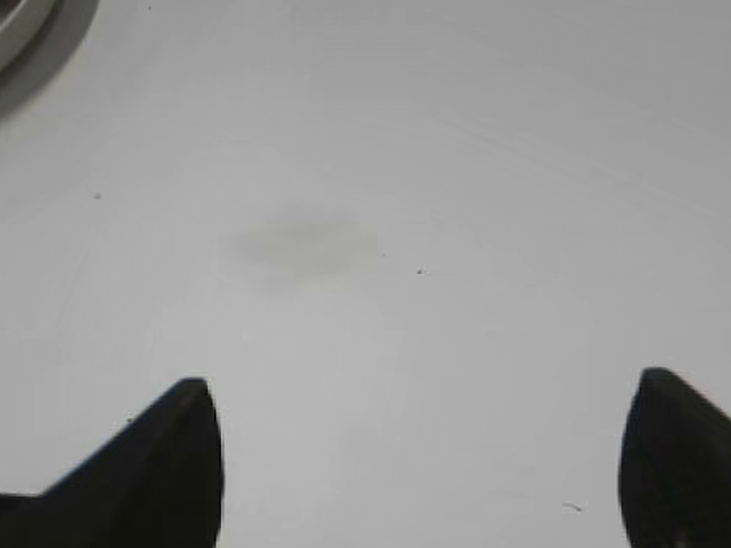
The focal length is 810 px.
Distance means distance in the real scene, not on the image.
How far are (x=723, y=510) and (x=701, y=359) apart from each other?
10.17 inches

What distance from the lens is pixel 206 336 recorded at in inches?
14.28

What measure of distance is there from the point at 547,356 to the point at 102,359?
19.2 centimetres

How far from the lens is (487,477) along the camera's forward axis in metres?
0.320

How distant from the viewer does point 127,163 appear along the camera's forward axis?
1.318ft

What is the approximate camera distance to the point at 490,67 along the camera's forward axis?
1.283ft

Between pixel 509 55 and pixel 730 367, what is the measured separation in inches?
7.03

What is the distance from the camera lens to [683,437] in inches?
3.75

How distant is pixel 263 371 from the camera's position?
1.156ft

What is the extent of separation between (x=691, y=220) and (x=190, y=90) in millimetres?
247

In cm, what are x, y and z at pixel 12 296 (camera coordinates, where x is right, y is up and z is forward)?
(-15.8, -1.0, 38.5)

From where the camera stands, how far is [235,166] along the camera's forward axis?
0.393 m

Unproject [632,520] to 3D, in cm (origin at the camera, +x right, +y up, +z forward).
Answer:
(3.8, -3.5, 11.5)

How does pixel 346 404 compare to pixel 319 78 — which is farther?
pixel 319 78

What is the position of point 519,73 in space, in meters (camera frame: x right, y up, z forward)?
(0.074, 0.096, 0.387)

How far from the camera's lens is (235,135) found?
0.398m

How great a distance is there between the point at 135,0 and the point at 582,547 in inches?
13.60

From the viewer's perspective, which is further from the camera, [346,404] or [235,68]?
[235,68]

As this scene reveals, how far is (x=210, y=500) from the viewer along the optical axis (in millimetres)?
117

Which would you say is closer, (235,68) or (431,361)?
(431,361)

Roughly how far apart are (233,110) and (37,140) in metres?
0.097
